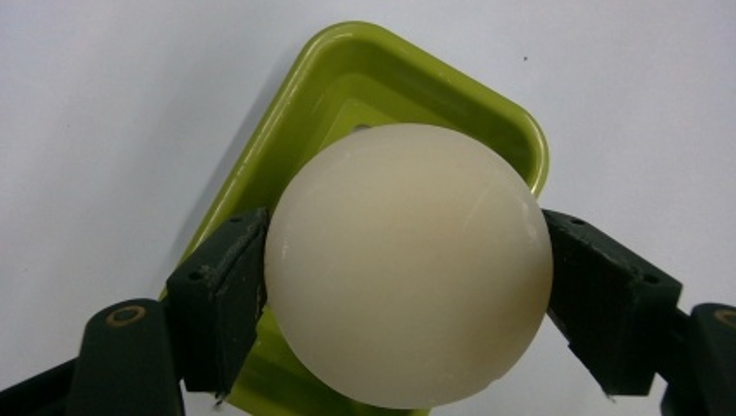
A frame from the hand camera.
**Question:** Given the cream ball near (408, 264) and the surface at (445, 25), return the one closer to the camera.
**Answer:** cream ball near (408, 264)

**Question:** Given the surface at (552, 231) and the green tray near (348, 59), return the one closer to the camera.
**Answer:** surface at (552, 231)

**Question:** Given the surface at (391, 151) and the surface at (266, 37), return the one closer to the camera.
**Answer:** surface at (391, 151)

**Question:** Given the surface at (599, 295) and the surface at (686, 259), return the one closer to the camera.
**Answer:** surface at (599, 295)

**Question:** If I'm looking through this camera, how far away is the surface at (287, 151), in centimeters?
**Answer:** 13.1

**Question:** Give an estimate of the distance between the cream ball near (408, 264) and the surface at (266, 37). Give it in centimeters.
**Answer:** 12.5

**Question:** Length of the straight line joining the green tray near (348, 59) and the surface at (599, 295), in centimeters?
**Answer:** 10.5

